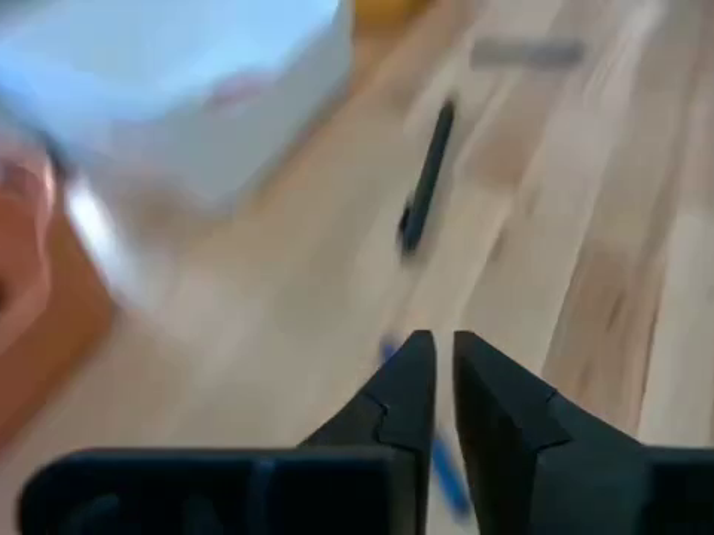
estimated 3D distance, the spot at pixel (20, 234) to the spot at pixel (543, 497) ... 30 centimeters
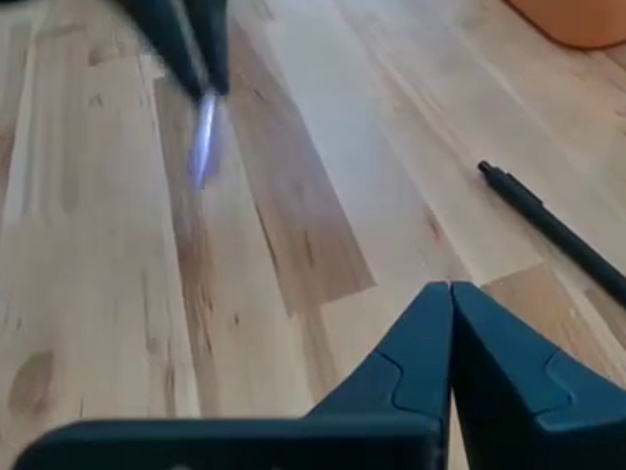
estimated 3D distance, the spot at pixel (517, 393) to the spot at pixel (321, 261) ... 21 centimeters
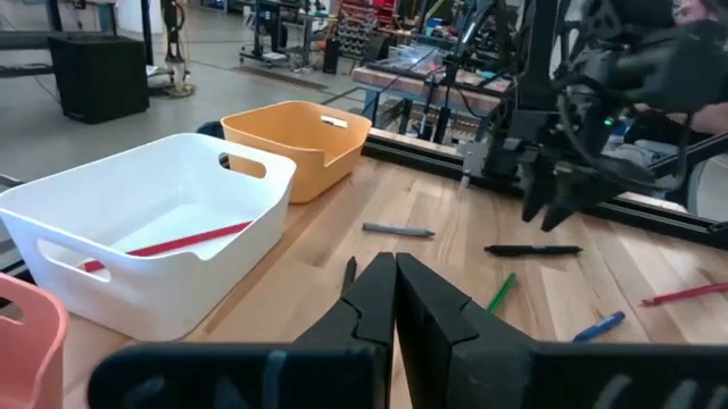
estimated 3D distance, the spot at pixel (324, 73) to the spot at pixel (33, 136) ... 365 centimeters
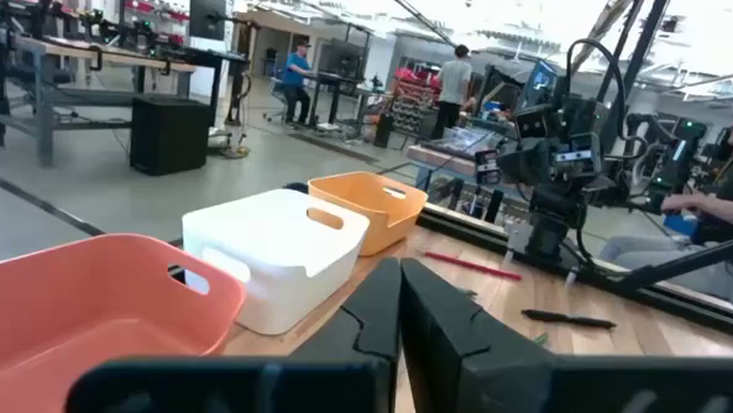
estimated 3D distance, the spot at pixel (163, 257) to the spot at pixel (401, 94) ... 541 centimeters
